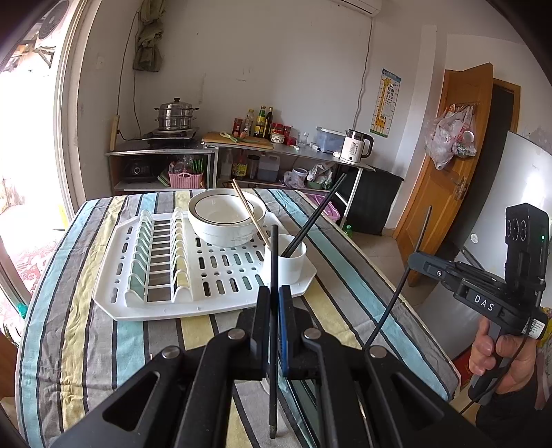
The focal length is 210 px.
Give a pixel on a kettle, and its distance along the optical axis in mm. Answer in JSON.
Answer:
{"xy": [356, 150], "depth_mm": 1286}

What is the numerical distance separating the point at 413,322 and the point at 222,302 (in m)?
0.363

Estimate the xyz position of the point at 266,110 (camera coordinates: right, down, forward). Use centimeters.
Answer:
(-4.7, -97.0, 141.6)

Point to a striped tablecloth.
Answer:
[86,331]

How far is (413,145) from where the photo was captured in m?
1.565

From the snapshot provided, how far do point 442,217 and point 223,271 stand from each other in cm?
163.3

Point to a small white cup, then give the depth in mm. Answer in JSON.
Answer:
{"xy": [288, 263], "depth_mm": 325}

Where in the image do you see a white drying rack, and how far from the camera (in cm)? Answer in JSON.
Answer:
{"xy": [165, 276], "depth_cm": 32.3}

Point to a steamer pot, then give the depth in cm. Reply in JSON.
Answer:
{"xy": [176, 115], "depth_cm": 108.7}

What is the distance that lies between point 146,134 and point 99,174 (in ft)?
1.266

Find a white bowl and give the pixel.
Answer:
(226, 218)

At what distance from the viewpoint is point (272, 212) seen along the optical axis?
583 millimetres

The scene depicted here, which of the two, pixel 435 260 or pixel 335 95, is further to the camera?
pixel 335 95

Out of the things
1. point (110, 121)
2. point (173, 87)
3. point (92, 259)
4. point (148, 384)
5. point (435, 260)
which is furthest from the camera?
point (173, 87)

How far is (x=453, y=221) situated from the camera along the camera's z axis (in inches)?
46.73

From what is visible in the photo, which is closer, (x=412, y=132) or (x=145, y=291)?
(x=145, y=291)

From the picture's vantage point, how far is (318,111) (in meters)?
1.494

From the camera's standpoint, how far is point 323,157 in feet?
4.399

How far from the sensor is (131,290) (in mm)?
244

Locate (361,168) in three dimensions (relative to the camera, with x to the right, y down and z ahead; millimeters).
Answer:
(619, -481, 1343)

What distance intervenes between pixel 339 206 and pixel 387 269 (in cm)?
68.7

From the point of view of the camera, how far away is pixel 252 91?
1.343m

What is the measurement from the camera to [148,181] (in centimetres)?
123.6
